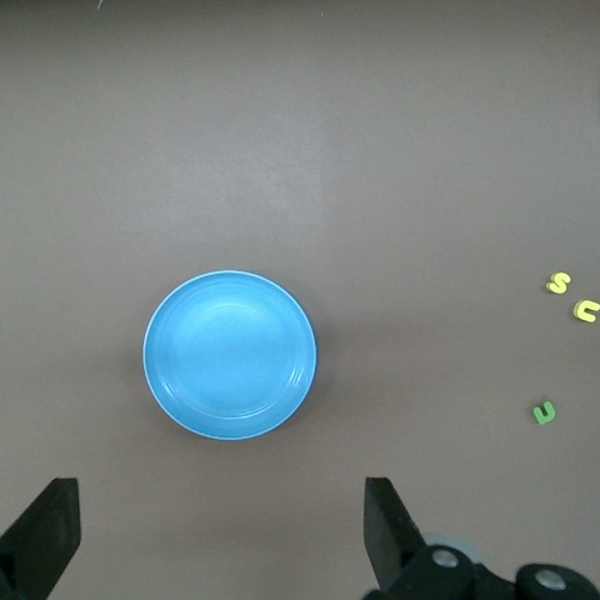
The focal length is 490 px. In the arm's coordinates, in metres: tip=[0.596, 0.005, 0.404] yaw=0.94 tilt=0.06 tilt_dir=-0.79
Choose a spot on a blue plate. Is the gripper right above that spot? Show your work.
Blue plate: at (229, 338)
Spot straight below the gripper: (248, 308)
Error right in the picture ≈ -0.023 m
Error up in the picture ≈ -0.034 m
Picture right, in the arm's axes = (cos(yaw), sin(yaw)) = (cos(0.94), sin(0.94)) = (0.590, 0.808)
Picture up, in the arm's axes = (-sin(yaw), cos(yaw)) = (-0.808, 0.590)
Move = error right · picture right + error up · picture up = -0.023 · (0.590, 0.808) + (-0.034) · (-0.808, 0.590) = (0.014, -0.039) m
New position = tip + move = (0.596, 0.005) + (0.014, -0.039) = (0.610, -0.034) m
Length of the move = √(0.014² + (-0.039)²) = 0.041 m
Lined up (within 0.02 m)? 0.041 ≥ 0.02, so no
